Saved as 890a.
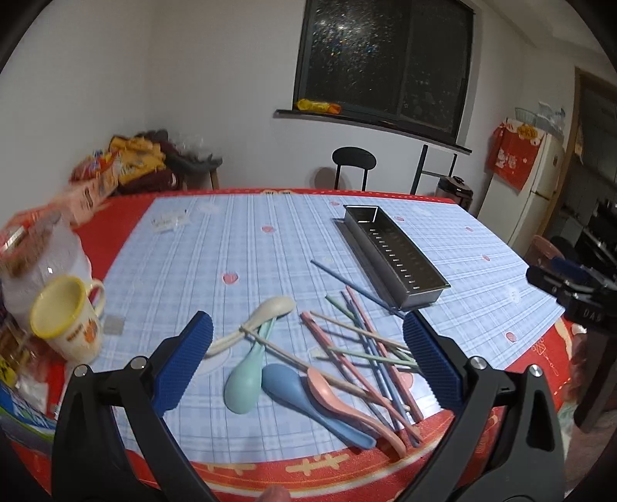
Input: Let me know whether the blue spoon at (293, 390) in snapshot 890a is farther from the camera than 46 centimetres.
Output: no
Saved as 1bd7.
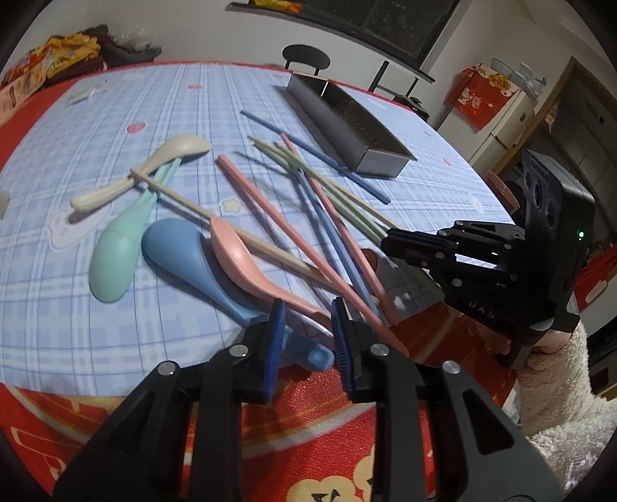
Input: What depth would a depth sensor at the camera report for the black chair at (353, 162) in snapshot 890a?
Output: It's about 123.7 centimetres away.
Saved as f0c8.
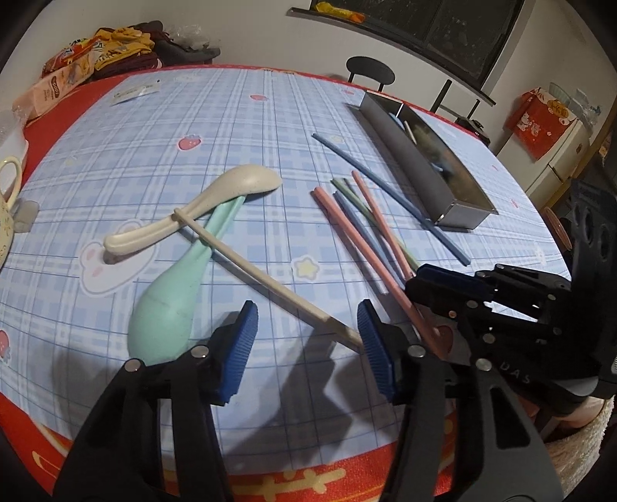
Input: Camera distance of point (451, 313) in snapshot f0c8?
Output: 12.4 centimetres.
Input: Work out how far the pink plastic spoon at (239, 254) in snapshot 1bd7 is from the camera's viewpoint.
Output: About 13.2 centimetres from the camera.
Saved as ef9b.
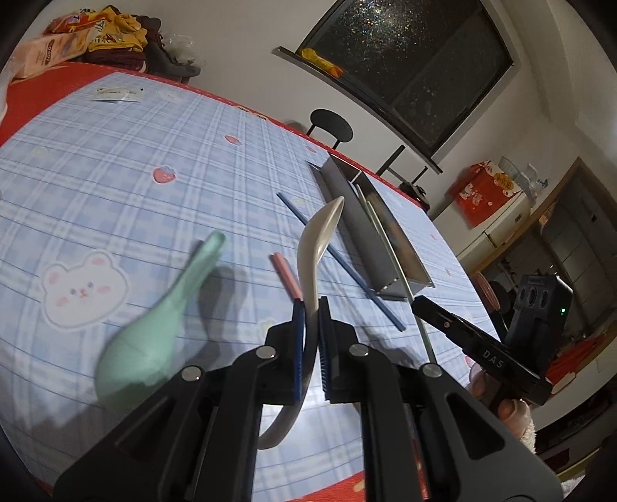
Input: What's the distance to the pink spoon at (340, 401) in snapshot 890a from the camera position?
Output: 21.0 centimetres, roughly.
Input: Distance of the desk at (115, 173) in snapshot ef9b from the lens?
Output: Approximately 15.9 centimetres.
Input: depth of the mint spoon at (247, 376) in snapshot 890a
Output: The mint spoon at (247, 376) in snapshot 890a sits about 21.6 centimetres away.
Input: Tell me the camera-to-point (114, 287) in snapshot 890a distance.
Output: Estimated at 29.4 centimetres.
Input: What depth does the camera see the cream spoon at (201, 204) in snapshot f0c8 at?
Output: Maybe 15.4 centimetres.
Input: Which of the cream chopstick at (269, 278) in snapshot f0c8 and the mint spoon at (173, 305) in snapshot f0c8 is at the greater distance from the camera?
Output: The farther one is the cream chopstick.
